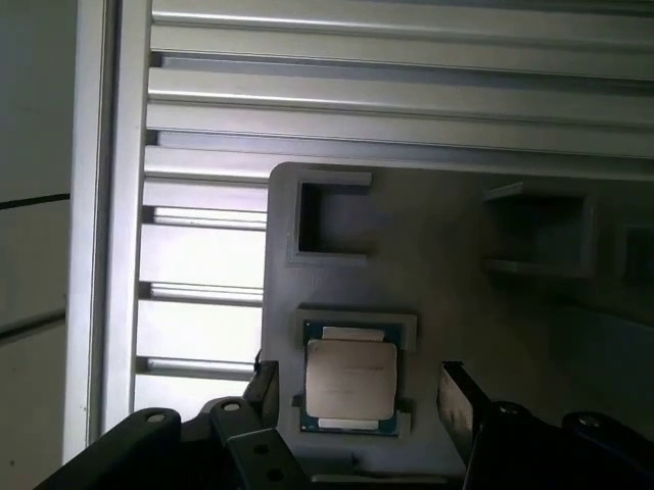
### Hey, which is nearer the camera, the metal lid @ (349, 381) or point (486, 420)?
point (486, 420)

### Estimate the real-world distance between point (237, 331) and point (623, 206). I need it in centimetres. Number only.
20.6

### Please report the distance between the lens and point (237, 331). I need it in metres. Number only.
0.211

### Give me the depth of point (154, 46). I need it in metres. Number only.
0.206

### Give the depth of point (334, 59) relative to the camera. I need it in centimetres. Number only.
20.5

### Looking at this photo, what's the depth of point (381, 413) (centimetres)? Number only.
19.0

